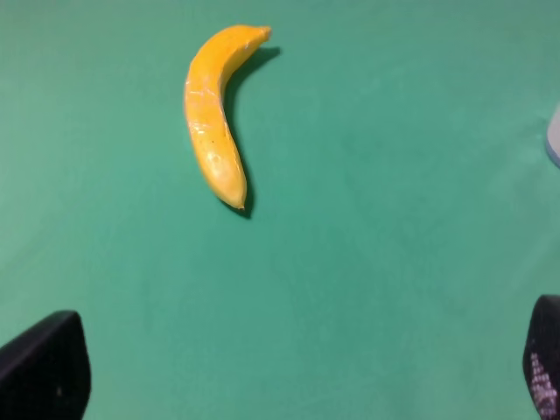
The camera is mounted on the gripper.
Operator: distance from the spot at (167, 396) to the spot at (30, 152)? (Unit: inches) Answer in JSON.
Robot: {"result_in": 9.6}
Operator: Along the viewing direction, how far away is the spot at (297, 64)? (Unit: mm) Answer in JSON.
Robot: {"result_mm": 493}
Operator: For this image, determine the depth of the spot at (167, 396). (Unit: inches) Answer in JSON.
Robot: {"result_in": 13.3}
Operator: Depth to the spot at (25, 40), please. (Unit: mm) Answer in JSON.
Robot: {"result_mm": 519}
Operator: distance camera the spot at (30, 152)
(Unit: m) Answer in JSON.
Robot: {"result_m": 0.448}
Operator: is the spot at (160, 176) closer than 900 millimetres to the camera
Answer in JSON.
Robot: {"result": true}
